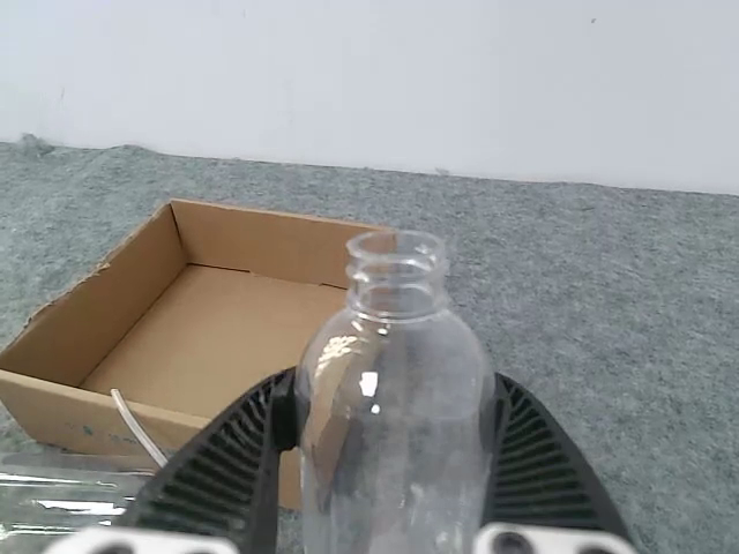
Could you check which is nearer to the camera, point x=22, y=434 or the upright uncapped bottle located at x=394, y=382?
The upright uncapped bottle located at x=394, y=382.
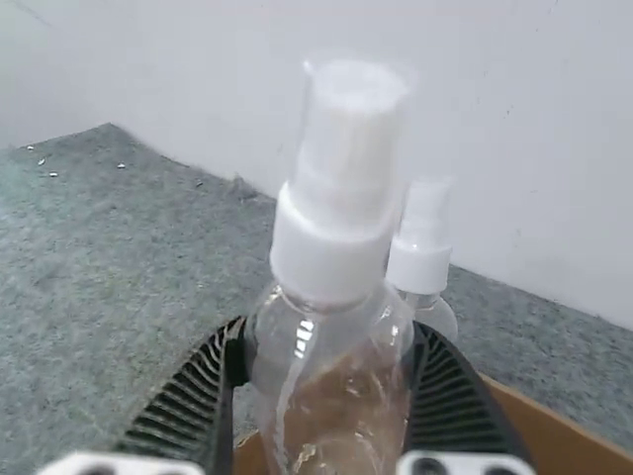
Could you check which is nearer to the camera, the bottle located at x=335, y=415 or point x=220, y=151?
The bottle located at x=335, y=415.
